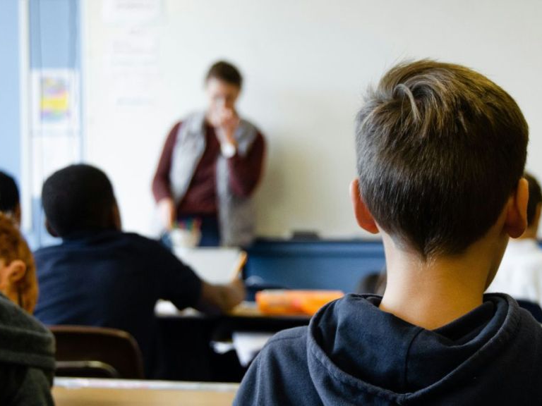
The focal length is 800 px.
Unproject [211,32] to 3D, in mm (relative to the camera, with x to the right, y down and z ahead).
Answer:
(-347, -993, 4696)

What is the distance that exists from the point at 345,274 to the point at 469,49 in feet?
4.73

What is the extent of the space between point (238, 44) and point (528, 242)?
8.52 feet

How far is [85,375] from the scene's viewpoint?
1.87m

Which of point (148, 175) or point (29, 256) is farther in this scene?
point (148, 175)

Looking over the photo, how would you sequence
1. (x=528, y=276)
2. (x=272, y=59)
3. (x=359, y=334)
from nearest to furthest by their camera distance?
1. (x=359, y=334)
2. (x=528, y=276)
3. (x=272, y=59)

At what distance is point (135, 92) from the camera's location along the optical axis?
480 cm

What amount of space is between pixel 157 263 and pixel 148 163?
8.56 ft

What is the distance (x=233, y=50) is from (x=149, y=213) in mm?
1087

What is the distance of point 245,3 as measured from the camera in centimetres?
466

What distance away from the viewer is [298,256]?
15.2 feet

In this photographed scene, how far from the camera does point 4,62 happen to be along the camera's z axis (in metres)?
5.02

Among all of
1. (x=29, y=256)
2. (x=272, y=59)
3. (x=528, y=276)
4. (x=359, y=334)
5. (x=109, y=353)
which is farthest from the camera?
(x=272, y=59)

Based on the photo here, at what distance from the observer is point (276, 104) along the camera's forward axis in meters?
4.66

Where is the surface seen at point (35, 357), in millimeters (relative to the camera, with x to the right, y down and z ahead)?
(-399, 261, 1379)

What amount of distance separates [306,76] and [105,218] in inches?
99.2

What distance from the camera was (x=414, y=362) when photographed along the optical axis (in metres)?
0.73

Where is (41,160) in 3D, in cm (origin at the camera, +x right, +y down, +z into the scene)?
(-139, -26, 496)

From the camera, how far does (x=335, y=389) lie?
774 mm

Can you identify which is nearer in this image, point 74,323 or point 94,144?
point 74,323

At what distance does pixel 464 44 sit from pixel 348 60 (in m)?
0.65

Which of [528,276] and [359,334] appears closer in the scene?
[359,334]

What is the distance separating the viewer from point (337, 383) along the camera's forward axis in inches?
30.3
